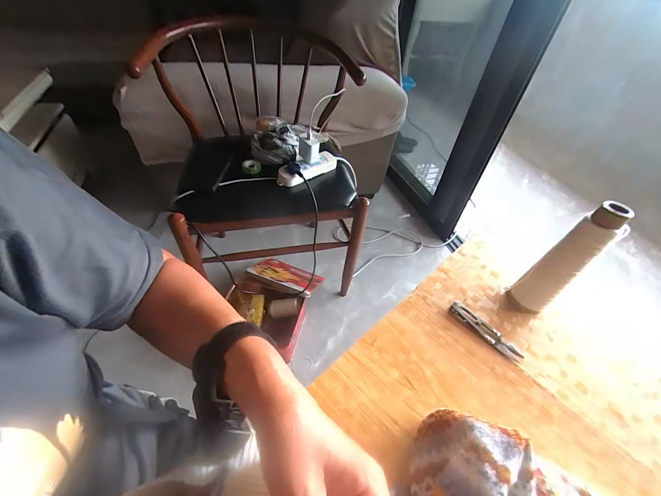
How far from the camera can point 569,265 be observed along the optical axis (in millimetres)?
352

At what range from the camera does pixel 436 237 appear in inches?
51.03

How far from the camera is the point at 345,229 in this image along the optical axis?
2.847 ft

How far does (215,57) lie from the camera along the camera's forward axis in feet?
3.127

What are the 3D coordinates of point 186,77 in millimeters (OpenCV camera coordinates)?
(-514, -610, 1018)

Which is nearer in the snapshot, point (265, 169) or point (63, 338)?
point (63, 338)

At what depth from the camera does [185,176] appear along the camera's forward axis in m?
0.883

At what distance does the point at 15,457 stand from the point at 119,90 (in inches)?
34.82

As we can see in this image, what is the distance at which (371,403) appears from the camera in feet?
1.055

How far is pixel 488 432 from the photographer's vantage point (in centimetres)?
22.2

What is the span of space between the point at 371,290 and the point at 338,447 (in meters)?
0.872

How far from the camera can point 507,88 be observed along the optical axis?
86.8 cm

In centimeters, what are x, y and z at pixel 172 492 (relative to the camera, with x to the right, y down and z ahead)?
(-11.1, 17.2, 20.1)

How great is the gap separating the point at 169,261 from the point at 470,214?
1.765 m

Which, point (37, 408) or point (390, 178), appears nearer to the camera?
point (37, 408)

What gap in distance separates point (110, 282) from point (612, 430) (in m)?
0.533

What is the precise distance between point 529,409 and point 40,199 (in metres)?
0.490

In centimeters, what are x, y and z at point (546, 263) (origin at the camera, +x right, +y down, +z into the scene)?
(27.8, 2.0, 36.7)

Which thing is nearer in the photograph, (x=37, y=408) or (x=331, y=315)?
(x=37, y=408)

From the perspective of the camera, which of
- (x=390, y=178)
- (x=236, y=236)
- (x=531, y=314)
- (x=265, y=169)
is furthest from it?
(x=390, y=178)

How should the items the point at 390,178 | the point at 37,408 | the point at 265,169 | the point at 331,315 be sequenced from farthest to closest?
1. the point at 390,178
2. the point at 331,315
3. the point at 265,169
4. the point at 37,408

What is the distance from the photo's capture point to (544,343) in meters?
0.384

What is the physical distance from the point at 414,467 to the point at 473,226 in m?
1.676
